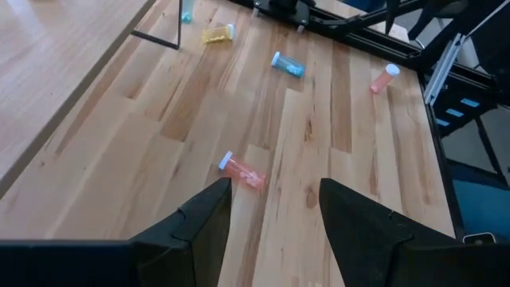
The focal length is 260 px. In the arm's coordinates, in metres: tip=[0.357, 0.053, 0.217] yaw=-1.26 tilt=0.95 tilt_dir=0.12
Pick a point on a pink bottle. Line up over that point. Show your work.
Pink bottle: at (241, 169)
Going straight down, the gripper lands at: (216, 267)
Offset right in the picture ~ 0.024 m
Offset up in the picture ~ 0.125 m
Picture right, in the arm's axes = (cos(yaw), sin(yaw)) = (cos(-1.26), sin(-1.26)) = (0.306, -0.952)
Picture up, in the arm's axes = (-sin(yaw), cos(yaw)) = (0.952, 0.306)
Move = offset right * picture right + offset up * picture up = 0.024 * (0.306, -0.952) + 0.125 * (0.952, 0.306) = (0.126, 0.015) m
Goal = tip + move = (0.357, 0.053) + (0.126, 0.015) = (0.483, 0.068) m
Distance to move = sqrt(0.126**2 + 0.015**2) = 0.127 m
Lined up before moving (within 0.02 m)? 0.127 >= 0.02, so no
